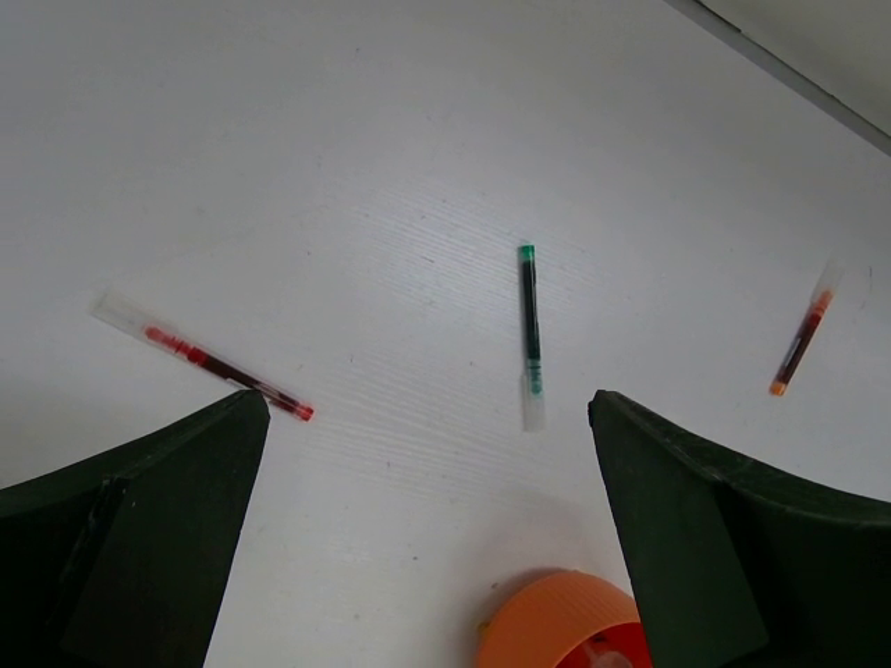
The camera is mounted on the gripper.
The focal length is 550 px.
gap fingertips the red pen at pixel (119,312) (cm): 26.5
